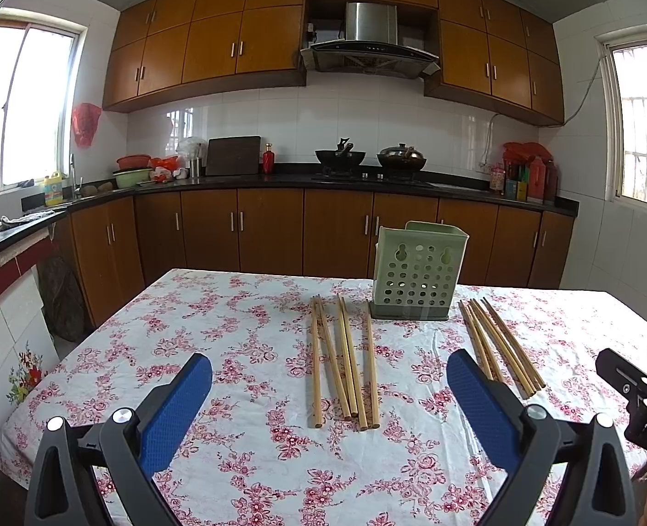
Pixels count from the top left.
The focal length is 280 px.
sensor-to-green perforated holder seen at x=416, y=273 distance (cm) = 39.5
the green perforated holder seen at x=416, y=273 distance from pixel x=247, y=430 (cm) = 30.3
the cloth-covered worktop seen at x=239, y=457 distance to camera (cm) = 18.8
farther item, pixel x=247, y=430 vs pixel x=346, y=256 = pixel x=346, y=256
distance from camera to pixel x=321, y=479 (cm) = 17.4
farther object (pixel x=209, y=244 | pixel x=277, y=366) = pixel x=209, y=244
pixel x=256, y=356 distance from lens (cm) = 32.3
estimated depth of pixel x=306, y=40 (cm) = 151.5
